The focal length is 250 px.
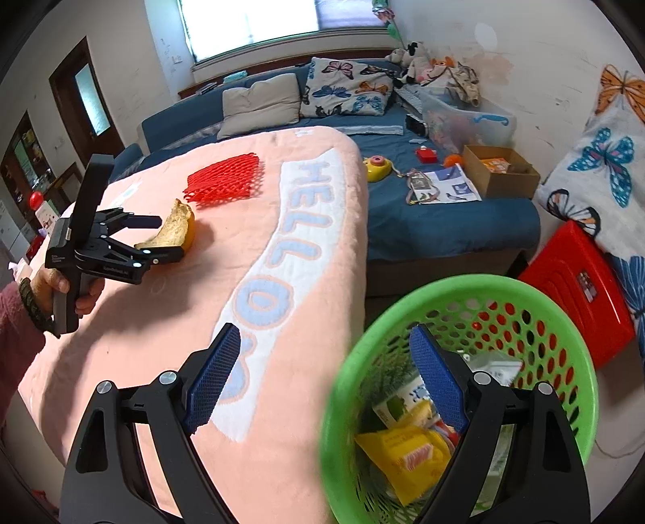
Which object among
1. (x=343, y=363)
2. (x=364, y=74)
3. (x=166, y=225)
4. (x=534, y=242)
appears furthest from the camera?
(x=364, y=74)

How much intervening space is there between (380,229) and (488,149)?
61.2cm

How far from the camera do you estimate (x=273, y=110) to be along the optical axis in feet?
4.77

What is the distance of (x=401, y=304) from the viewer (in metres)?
0.19

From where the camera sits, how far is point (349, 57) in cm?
160.6

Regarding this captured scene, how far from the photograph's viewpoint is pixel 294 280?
0.746 ft

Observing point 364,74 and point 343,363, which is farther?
point 364,74

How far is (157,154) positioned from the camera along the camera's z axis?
168.4 centimetres

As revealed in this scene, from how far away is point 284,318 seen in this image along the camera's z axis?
0.666 ft

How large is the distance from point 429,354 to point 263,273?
0.587 feet

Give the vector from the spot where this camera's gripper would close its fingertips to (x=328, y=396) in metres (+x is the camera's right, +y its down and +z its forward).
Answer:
(0.002, 0.059, 0.027)

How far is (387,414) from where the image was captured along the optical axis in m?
0.23

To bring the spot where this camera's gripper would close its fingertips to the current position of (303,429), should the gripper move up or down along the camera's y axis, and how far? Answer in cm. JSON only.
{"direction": "down", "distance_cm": 8.0}

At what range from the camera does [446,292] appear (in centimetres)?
19.6

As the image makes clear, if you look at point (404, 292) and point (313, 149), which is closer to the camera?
point (313, 149)

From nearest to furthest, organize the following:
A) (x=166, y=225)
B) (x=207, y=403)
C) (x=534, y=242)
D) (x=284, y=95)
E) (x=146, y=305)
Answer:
(x=207, y=403), (x=146, y=305), (x=166, y=225), (x=534, y=242), (x=284, y=95)

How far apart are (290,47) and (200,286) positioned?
8.258ft

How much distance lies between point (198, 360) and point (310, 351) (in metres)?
0.11

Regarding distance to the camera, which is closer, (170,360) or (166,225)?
(170,360)

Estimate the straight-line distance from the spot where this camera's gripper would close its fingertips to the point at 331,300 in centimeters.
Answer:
8.0

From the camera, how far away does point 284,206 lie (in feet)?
0.99

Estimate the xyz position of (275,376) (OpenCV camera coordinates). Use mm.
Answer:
(-37, 88, 171)

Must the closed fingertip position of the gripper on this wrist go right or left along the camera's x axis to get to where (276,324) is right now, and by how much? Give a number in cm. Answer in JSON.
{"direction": "left", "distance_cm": 4.1}

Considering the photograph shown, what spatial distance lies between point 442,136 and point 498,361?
0.97 m

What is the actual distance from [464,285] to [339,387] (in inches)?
5.46

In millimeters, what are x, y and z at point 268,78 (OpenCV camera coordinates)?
(-417, -1345, 1445)

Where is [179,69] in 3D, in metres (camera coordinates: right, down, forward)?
(-1.398, -1.837, 1.544)
